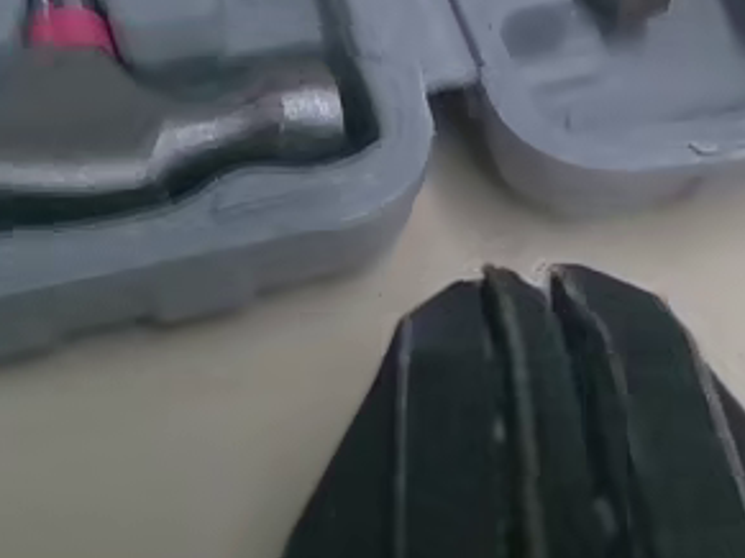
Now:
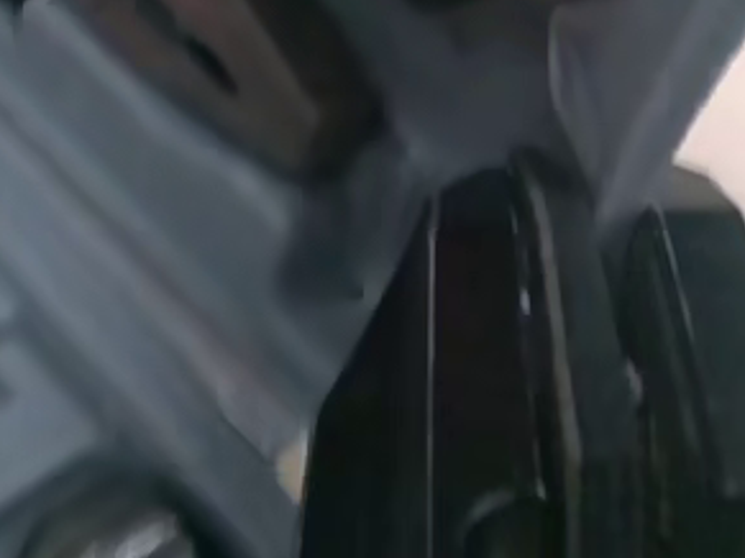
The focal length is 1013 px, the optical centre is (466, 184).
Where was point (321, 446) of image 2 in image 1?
on the gripper
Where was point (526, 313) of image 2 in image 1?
on the gripper
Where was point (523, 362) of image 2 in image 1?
on the gripper
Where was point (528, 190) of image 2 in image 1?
on the gripper
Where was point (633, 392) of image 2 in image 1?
on the gripper
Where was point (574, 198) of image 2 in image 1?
on the gripper
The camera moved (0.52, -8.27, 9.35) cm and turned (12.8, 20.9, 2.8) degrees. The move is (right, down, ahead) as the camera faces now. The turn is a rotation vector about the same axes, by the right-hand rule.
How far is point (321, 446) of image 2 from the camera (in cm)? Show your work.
In image 1: it moves with the camera, so can't triangulate
Depth by eye ~ 6.5 cm
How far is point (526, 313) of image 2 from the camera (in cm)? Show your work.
In image 1: it moves with the camera, so can't triangulate
Depth by eye ~ 6.7 cm
